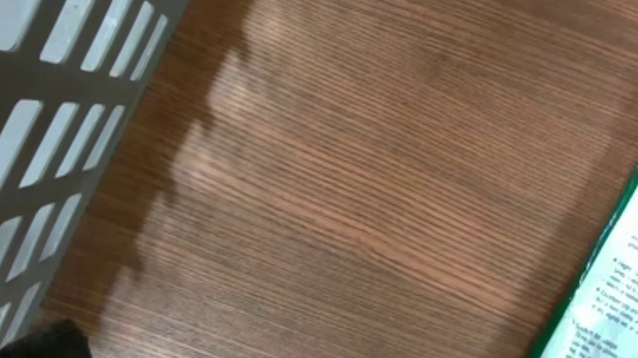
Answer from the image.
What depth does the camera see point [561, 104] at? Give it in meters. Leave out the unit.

0.245

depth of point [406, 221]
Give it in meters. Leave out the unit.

0.253

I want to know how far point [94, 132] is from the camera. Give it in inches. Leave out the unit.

7.8

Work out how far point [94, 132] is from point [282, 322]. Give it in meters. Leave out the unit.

0.120

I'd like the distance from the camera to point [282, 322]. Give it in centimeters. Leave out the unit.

25.9

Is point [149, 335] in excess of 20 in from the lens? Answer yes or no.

no

